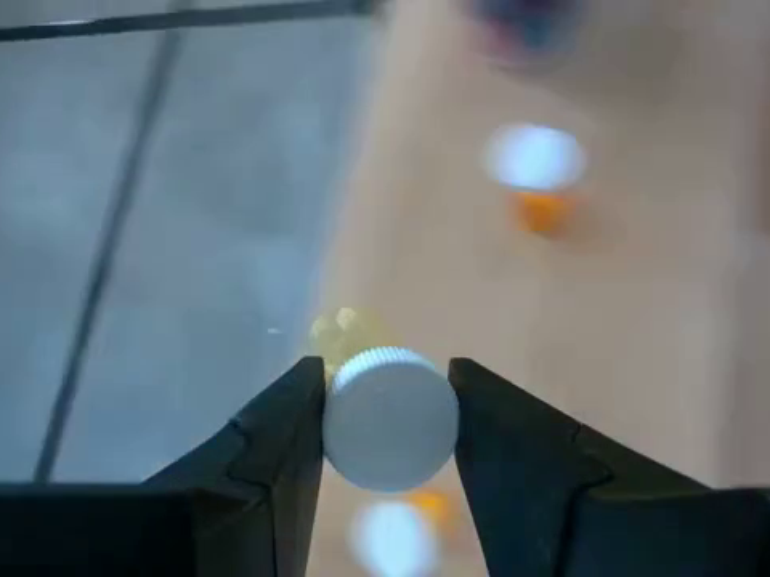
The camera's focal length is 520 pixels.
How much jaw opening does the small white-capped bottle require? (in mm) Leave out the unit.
24
